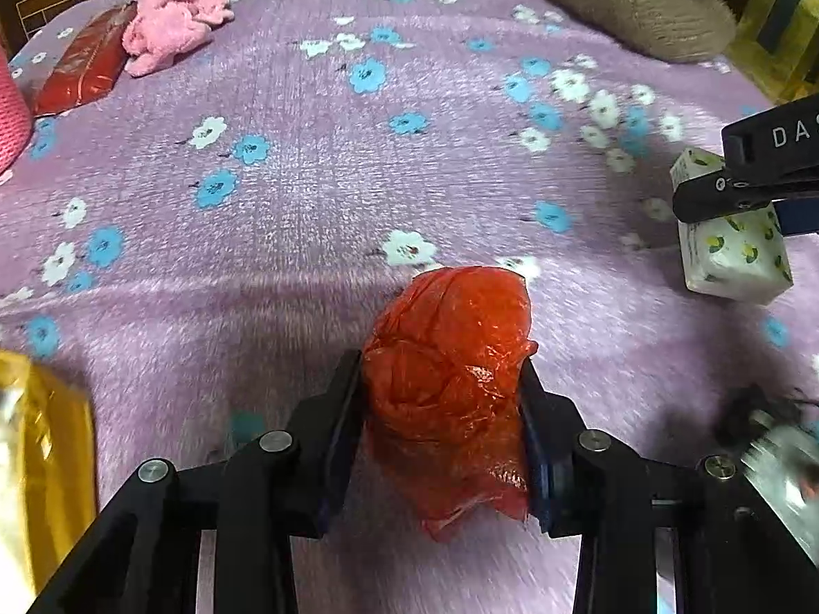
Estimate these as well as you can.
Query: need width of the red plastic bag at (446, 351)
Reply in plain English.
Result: The span of the red plastic bag at (446, 351) from edge to edge is 0.036 m.
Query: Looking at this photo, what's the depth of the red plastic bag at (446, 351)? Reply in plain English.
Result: The red plastic bag at (446, 351) sits 0.102 m from the camera.
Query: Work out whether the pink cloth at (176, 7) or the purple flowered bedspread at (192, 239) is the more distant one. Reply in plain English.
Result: Comparing the purple flowered bedspread at (192, 239) and the pink cloth at (176, 7), the more distant object is the pink cloth.
